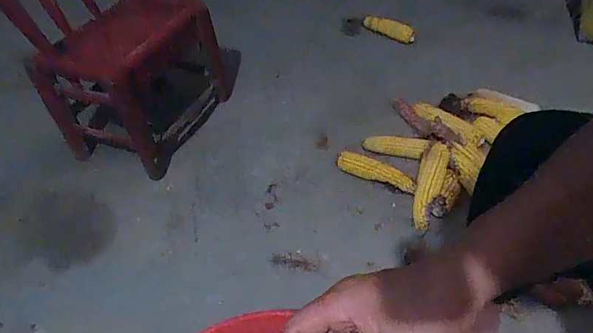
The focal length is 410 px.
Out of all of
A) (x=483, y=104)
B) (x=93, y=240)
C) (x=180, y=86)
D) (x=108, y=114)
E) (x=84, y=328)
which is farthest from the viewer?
(x=180, y=86)

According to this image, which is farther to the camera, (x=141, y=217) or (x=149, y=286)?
(x=141, y=217)

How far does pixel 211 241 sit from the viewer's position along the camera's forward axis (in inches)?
34.70

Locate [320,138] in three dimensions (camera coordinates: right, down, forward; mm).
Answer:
(63, -74, 1105)

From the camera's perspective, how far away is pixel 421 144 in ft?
3.286

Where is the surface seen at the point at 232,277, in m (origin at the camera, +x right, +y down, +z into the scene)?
(-0.128, 0.222, 0.830)

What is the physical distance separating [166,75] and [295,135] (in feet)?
1.339

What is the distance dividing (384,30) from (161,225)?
33.21 inches

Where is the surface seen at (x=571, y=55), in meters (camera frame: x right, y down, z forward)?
(0.821, -0.330, 1.234)

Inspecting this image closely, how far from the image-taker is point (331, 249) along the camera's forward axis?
2.812 feet

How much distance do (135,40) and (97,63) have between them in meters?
0.130

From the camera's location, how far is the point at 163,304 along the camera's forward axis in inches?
32.23

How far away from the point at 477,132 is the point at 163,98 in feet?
2.885

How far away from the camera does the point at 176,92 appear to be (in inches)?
48.33

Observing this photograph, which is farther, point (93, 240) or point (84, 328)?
point (93, 240)

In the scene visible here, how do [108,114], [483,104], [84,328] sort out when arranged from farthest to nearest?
[483,104]
[108,114]
[84,328]

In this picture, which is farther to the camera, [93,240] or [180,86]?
[180,86]

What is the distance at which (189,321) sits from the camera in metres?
0.798

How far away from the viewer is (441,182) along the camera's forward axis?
0.867m

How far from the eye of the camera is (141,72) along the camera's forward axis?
1.151 m

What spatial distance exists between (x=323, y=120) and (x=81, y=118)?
591 millimetres

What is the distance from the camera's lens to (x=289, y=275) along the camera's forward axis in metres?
0.833

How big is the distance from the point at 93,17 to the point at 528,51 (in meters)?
1.156
